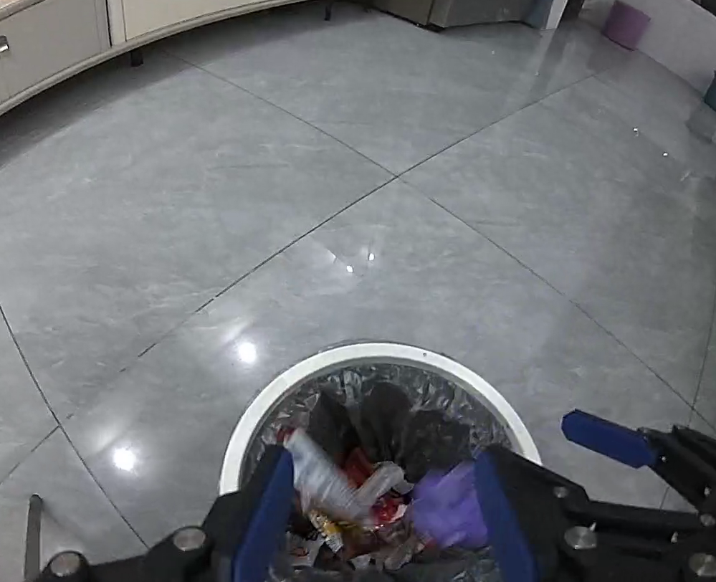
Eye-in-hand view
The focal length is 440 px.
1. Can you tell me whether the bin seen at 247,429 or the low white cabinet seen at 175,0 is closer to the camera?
the bin
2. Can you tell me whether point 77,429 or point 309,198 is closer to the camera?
point 77,429
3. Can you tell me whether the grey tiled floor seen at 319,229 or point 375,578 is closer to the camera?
point 375,578
